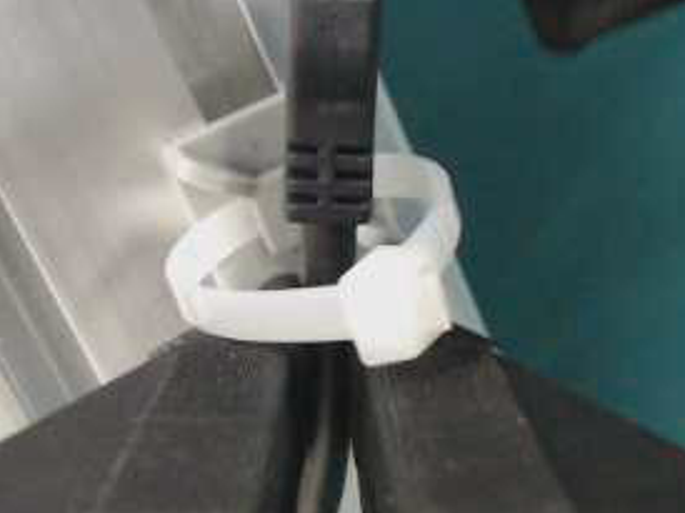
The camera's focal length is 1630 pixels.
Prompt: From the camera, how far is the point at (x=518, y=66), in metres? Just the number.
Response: 0.207

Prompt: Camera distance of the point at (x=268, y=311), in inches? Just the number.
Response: 5.1

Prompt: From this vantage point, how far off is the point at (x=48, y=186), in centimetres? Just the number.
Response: 16.4

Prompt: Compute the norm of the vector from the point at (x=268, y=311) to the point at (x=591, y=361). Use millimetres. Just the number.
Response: 102

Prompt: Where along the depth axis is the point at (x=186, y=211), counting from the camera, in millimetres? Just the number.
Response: 168

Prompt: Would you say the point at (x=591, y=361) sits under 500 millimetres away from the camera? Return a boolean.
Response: True

